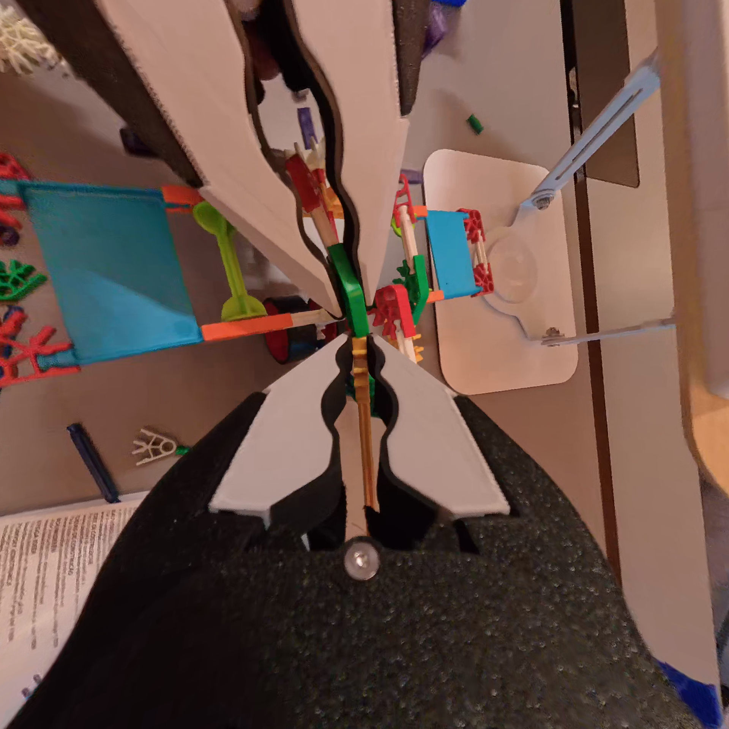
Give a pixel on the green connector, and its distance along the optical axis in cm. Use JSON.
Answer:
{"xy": [353, 296], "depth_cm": 11.9}

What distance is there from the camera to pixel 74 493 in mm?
184

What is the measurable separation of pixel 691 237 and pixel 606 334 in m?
0.081

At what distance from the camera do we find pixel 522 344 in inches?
11.86

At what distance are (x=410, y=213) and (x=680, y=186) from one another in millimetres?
125

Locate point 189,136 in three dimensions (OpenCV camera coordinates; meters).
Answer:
(-0.045, -0.059, 0.079)

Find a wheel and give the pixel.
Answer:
(291, 331)

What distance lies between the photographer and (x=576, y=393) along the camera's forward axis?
0.326 metres

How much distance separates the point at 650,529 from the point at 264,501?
482 mm

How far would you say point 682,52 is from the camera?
13.9cm

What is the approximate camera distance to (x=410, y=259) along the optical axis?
5.92 inches

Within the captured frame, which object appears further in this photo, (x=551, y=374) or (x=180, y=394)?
(x=551, y=374)

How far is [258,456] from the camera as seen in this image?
0.074 meters

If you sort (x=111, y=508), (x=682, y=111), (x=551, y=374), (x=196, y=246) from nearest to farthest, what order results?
1. (x=682, y=111)
2. (x=111, y=508)
3. (x=196, y=246)
4. (x=551, y=374)

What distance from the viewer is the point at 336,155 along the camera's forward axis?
90 millimetres

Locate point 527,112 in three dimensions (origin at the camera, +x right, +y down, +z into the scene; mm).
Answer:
(171, -266, 322)

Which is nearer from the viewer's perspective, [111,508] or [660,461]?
[111,508]

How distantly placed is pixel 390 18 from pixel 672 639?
60.6 centimetres

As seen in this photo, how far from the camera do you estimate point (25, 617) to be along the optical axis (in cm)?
16.0

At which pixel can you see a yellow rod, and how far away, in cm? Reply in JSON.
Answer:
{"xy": [364, 442], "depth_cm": 14.4}
